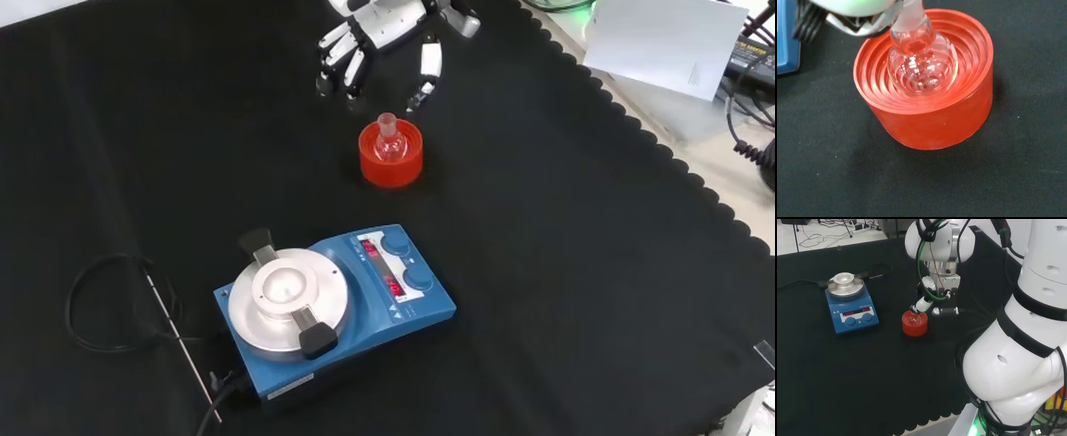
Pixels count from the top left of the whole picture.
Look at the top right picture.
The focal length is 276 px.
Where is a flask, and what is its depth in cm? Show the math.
Pixel: (922, 63)
Edges: (891, 48), (954, 48)
Size in pixels = 954 - 891 = 63 px
Real size ~ 4.3 cm
Depth = focal length * real size / size in pixels = 276 * 4.3 / 63 = 18.8 cm
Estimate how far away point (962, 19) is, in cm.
19.7
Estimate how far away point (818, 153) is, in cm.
21.6
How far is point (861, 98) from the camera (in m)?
0.24
